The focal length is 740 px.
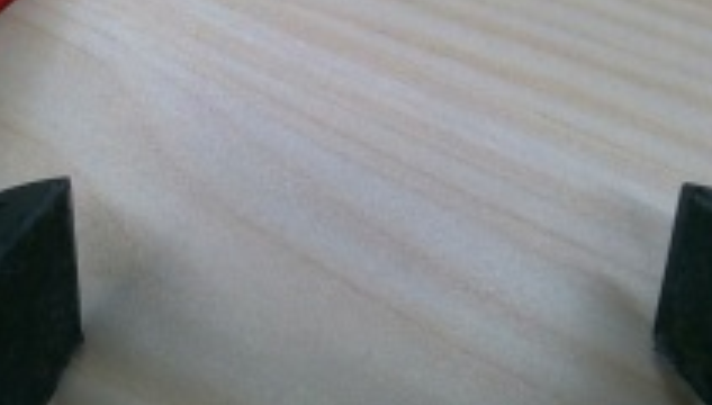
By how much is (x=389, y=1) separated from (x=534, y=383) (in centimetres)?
6.8

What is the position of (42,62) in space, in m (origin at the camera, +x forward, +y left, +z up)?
(0.118, 0.053, 0.024)

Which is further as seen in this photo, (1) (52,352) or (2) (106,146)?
(2) (106,146)

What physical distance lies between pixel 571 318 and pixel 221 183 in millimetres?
54

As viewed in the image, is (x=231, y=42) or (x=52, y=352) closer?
(x=52, y=352)

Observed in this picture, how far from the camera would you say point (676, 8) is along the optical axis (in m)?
0.133

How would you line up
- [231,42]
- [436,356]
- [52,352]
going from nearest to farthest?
1. [52,352]
2. [436,356]
3. [231,42]

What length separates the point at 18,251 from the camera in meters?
0.069

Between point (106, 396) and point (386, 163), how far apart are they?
5.3 centimetres

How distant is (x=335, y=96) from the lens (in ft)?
0.393

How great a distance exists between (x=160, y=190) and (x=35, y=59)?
0.034 meters

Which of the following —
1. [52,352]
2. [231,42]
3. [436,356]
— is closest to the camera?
[52,352]

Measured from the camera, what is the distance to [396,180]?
11.4cm

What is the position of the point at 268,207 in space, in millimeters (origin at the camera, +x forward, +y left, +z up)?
(110, 13, -1)

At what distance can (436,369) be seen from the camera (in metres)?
0.101

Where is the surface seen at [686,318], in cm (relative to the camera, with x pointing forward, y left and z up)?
(8.6, -3.7, -1.3)

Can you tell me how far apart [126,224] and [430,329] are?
46 millimetres

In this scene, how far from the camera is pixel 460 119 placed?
0.119 m

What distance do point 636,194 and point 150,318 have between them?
75mm

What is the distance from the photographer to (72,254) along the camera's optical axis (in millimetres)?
83

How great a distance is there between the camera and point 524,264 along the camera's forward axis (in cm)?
10.9

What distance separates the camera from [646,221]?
11.4cm
